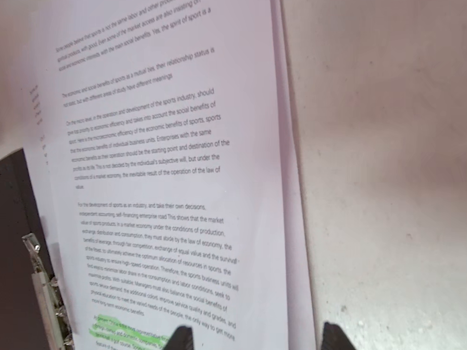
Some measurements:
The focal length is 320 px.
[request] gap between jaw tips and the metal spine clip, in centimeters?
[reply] 23.4 cm.
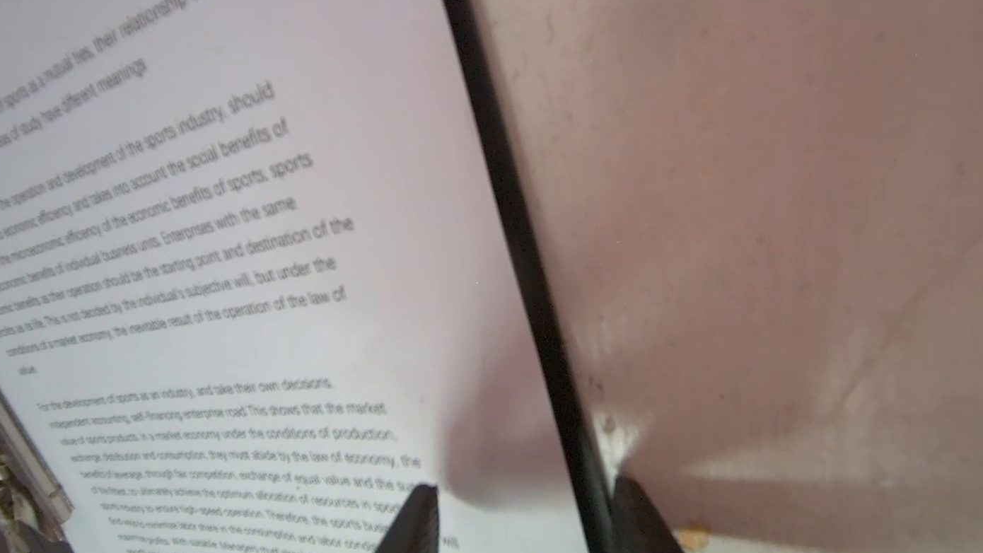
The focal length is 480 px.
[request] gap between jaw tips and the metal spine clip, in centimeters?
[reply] 21.7 cm.
